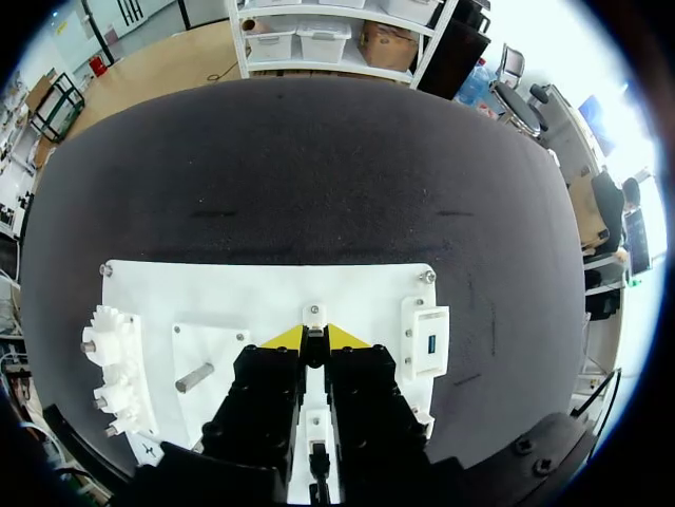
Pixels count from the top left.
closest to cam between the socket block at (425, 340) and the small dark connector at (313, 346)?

The small dark connector is the nearer one.

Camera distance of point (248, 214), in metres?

Close to 0.163 metres.

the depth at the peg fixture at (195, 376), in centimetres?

Depth: 9.9 centimetres.

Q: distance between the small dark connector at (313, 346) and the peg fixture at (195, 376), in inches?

They're about 3.0 inches apart.

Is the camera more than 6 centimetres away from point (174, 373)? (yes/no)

yes

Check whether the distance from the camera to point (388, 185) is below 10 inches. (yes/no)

yes

